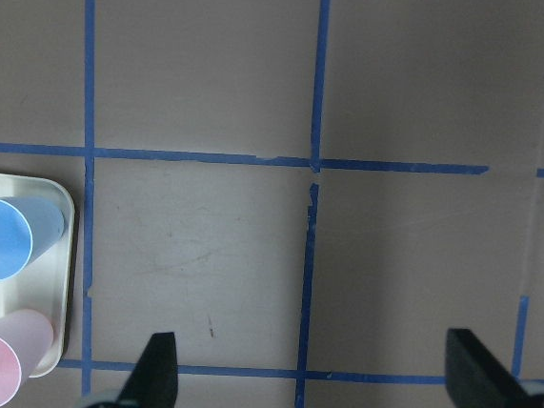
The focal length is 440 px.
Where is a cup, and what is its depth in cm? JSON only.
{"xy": [11, 231], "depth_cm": 45.8}
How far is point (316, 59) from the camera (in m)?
0.46
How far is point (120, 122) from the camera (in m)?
0.47
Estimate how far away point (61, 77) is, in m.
0.46
